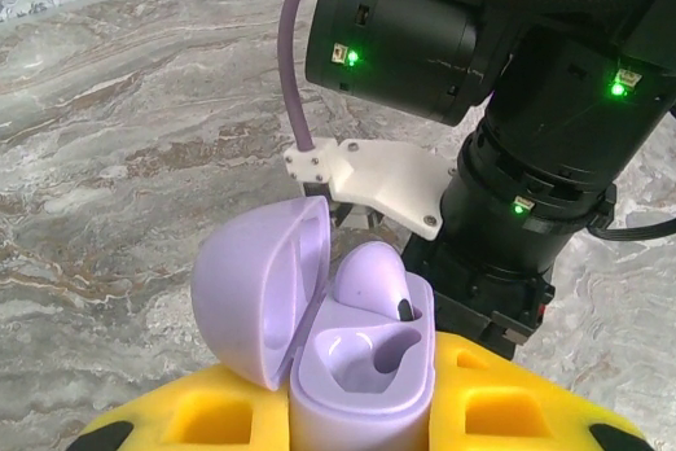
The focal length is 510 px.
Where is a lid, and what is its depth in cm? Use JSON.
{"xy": [262, 268], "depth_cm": 6.9}
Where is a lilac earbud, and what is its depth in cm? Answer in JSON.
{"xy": [372, 283], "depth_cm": 8.4}
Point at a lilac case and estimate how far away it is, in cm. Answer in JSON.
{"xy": [268, 314], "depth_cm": 6.9}
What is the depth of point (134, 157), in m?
0.36
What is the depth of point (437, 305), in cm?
21.3
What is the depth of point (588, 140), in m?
0.17
